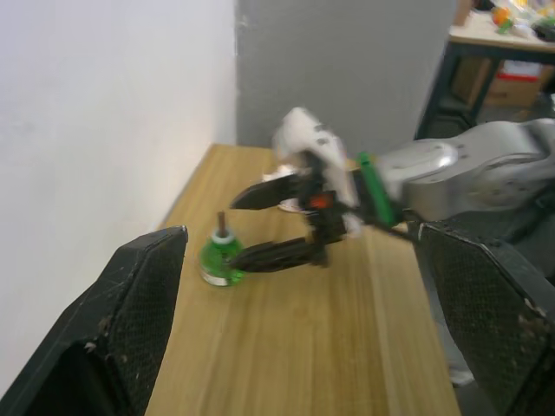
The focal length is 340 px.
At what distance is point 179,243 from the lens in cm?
9.6

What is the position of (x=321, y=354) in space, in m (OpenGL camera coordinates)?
(0.037, -0.125, -0.288)

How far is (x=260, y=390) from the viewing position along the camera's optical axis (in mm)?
264

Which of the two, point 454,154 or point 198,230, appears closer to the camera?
point 454,154

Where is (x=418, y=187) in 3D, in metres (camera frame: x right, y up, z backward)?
(0.112, 0.014, -0.271)

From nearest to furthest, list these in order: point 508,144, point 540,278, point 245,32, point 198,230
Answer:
point 540,278
point 508,144
point 198,230
point 245,32

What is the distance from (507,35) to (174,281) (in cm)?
154.2

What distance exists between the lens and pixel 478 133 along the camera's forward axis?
10.88 inches

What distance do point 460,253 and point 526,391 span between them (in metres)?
0.03

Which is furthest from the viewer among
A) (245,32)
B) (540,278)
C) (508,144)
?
(245,32)

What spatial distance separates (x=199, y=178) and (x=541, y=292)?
1.517ft

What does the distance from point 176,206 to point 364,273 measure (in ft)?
0.80

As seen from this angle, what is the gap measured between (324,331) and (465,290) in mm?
243

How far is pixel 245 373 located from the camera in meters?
0.27

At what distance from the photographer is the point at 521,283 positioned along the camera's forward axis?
0.212 ft

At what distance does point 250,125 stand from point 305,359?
0.56 metres

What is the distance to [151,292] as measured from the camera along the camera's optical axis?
74 mm

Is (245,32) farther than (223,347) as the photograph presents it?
Yes

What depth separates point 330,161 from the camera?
0.869 feet

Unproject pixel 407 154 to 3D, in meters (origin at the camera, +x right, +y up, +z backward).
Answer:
(0.110, 0.043, -0.291)

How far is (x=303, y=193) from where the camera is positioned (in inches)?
11.25

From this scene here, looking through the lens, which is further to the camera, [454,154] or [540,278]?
[454,154]

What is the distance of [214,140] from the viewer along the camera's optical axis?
2.138ft
